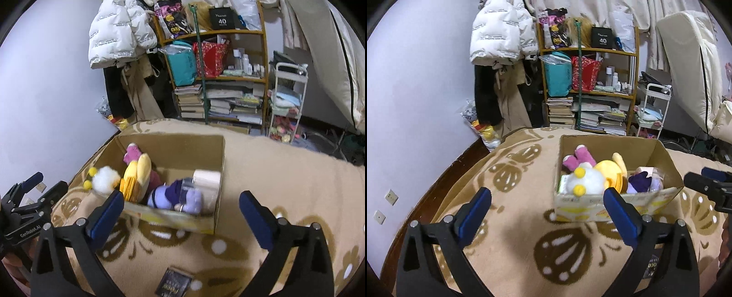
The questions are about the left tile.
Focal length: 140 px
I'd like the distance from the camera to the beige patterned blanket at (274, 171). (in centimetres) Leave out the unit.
28.1
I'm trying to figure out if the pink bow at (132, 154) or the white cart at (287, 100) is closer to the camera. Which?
pink bow
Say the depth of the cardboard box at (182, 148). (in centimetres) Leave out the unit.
28.2
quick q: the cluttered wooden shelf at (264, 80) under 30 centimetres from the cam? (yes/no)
no
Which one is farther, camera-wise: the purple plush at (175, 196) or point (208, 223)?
purple plush at (175, 196)
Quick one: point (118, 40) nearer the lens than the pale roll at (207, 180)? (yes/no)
no
